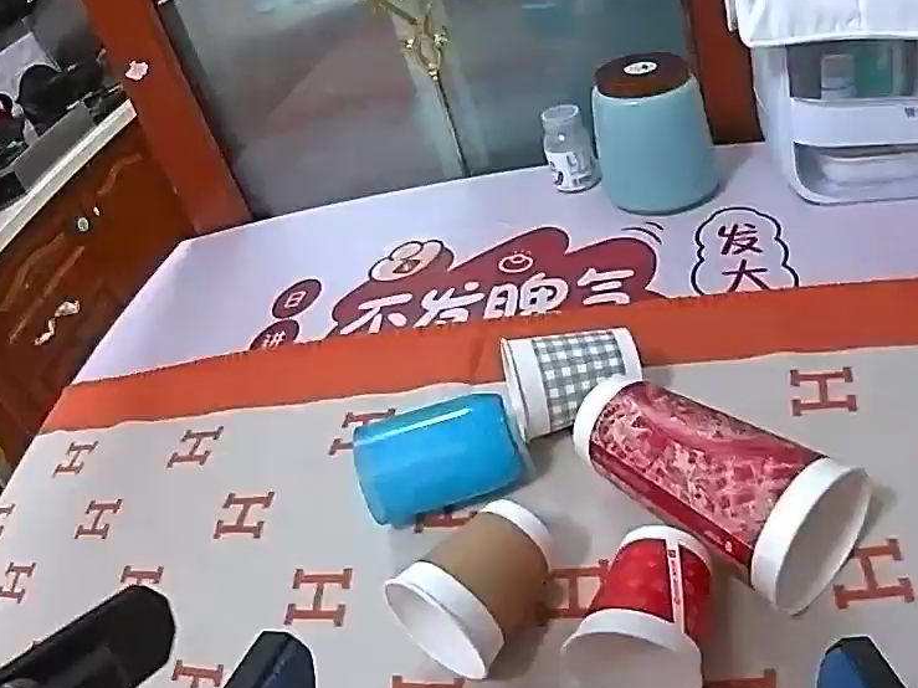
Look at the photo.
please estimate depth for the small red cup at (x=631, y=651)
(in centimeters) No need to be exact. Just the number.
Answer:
38
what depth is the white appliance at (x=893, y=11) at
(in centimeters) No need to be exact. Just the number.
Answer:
50
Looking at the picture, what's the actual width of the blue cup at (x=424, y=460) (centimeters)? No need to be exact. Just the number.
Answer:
7
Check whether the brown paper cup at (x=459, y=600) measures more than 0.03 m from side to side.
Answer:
yes
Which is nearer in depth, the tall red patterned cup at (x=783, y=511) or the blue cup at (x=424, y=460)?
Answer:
tall red patterned cup
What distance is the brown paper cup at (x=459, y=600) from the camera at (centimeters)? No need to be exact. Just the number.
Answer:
40
